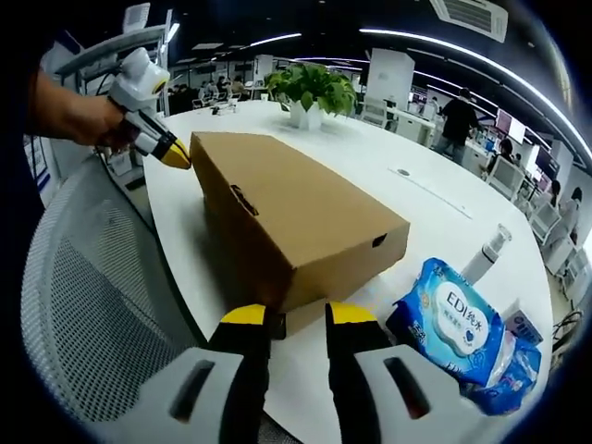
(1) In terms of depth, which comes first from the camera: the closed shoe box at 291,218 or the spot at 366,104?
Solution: That would be the closed shoe box at 291,218.
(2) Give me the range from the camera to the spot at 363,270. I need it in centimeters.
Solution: I'd say 14.4 cm.
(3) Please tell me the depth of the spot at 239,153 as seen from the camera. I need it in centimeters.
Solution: The depth is 21.9 cm.
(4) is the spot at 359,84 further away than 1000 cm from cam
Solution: no
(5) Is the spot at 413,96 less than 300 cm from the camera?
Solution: no
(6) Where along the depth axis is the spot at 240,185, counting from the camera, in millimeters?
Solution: Roughly 152 mm.
